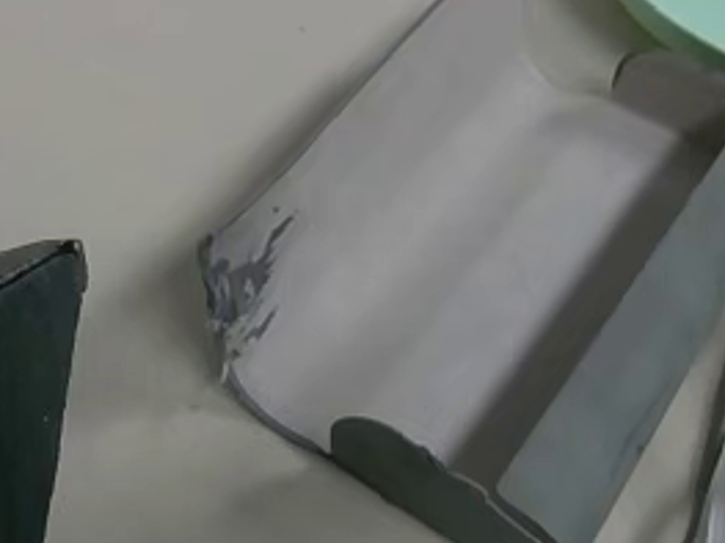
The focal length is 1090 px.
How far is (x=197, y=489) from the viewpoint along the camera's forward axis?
24.1 centimetres

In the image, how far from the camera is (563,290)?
272 mm

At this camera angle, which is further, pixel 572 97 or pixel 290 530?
pixel 572 97

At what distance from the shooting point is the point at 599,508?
22.4 centimetres

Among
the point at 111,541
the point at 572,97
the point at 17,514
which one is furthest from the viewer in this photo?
the point at 572,97

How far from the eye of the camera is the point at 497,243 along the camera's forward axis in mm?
282

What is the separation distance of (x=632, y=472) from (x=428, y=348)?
0.05m

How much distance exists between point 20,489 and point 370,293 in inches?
7.38

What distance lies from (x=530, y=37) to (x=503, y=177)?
0.07 metres

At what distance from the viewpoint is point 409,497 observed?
235 millimetres

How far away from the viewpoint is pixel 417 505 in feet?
0.77

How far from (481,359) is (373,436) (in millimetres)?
42

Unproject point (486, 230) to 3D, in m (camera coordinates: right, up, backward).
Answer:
(0.032, 0.011, -0.285)

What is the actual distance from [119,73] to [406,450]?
0.16m

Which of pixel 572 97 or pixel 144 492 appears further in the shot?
pixel 572 97

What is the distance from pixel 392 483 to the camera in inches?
9.25

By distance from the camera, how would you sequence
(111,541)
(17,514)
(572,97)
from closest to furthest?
(17,514) < (111,541) < (572,97)

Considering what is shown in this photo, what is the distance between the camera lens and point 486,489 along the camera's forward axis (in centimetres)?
23.9

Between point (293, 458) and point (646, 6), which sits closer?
point (293, 458)

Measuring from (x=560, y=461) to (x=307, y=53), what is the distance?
16.1 centimetres

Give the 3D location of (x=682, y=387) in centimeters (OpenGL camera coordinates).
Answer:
(7.8, -2.8, -27.3)

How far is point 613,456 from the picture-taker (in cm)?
23.1

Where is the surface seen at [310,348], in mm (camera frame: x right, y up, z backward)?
(-12, -18, -260)
